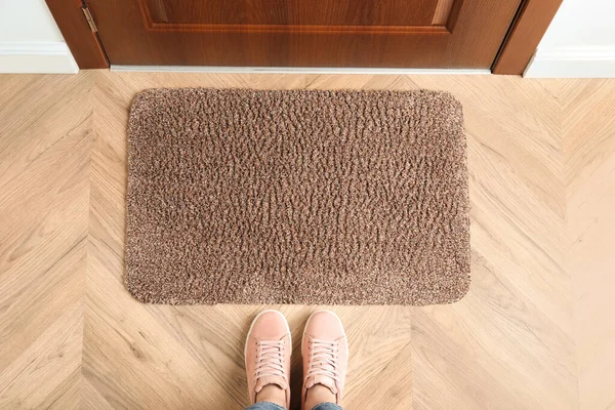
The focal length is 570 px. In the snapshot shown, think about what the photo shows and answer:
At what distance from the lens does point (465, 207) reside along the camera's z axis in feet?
3.86

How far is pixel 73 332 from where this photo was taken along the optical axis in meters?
1.10

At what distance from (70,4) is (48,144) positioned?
300 mm

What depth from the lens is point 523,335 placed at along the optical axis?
112 centimetres

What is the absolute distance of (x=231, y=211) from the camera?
1.16 metres

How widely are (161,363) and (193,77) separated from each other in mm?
602

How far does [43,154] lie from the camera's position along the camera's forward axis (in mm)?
1199

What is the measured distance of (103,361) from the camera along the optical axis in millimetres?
1091

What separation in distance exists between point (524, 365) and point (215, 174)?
0.72 metres

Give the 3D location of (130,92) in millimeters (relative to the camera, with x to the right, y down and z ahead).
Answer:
(-383, -243, 1236)

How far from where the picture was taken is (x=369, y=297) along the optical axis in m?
1.12

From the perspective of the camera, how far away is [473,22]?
111 cm

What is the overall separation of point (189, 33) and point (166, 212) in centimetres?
36

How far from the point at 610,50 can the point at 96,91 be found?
1088 mm

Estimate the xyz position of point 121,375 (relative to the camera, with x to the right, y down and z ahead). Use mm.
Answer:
(-353, 324, 1085)

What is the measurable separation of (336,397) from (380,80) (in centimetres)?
67

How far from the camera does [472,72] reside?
4.11 feet

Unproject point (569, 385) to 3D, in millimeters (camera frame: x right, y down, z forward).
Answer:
(500, 346, 1092)
